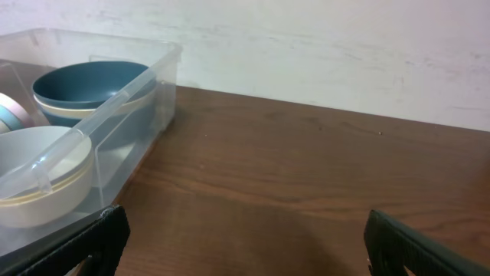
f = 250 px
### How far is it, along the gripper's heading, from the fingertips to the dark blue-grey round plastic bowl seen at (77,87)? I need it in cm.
About 32.6 cm

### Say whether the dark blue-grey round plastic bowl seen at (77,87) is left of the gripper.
Yes

